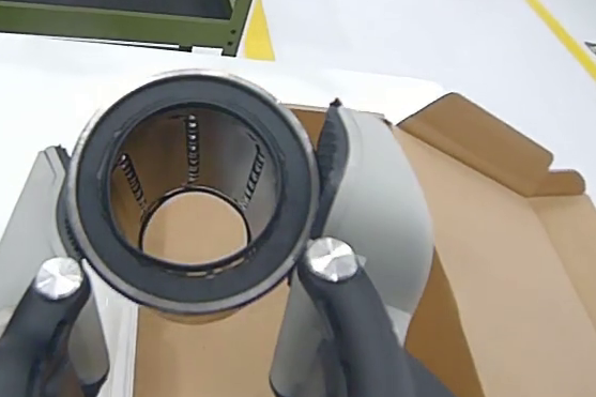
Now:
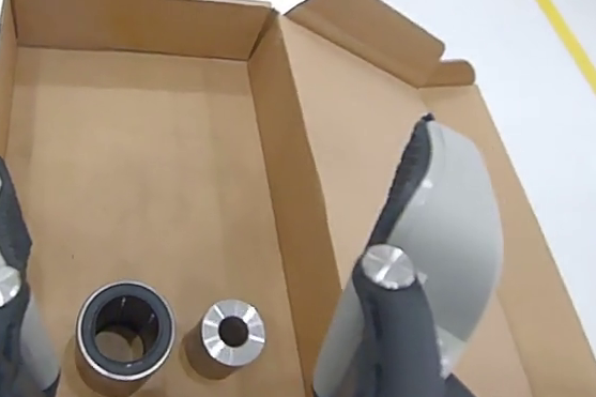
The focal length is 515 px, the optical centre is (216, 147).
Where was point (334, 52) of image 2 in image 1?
[442, 160]
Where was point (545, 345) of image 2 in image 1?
out of view
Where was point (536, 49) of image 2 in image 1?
out of view
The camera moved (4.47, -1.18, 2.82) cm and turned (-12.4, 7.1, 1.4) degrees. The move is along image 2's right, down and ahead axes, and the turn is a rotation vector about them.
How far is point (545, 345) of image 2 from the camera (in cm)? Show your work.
Match in image 1: out of view, so can't triangulate
Depth ≈ 41.1 cm
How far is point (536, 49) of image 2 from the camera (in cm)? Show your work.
Match in image 1: out of view, so can't triangulate
Depth ≈ 166.9 cm
